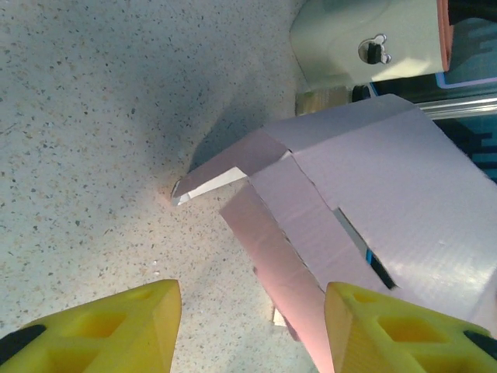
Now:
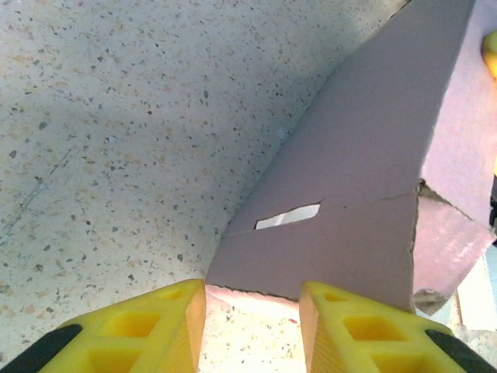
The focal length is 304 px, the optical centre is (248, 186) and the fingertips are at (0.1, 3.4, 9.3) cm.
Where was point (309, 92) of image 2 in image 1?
[212, 129]
